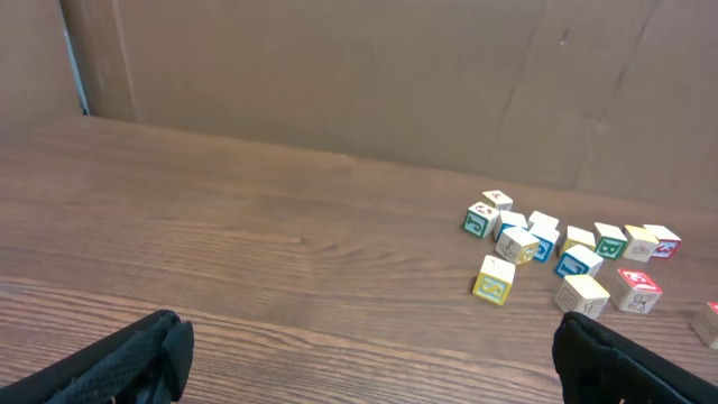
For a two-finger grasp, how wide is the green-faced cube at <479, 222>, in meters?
approx. 0.035 m
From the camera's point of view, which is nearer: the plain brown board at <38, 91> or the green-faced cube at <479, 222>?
the green-faced cube
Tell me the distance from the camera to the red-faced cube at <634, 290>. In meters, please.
approx. 0.349 m
